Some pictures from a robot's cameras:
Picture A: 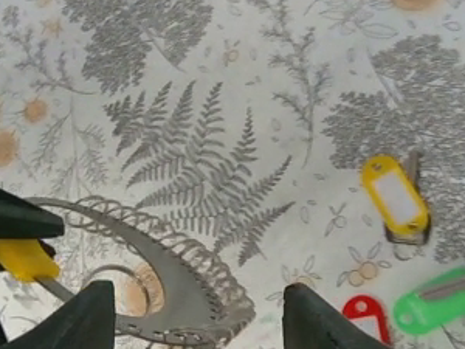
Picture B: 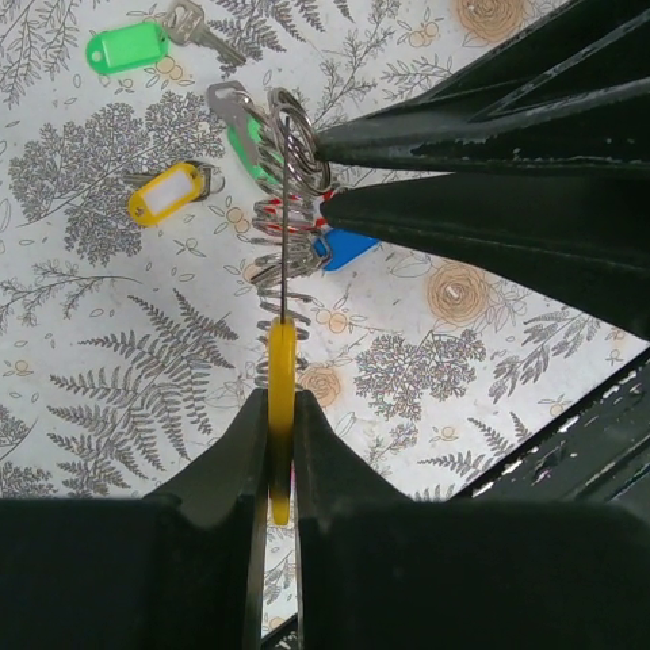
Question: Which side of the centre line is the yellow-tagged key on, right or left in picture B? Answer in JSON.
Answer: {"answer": "left"}

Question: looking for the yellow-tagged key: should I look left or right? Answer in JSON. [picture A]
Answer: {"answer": "right"}

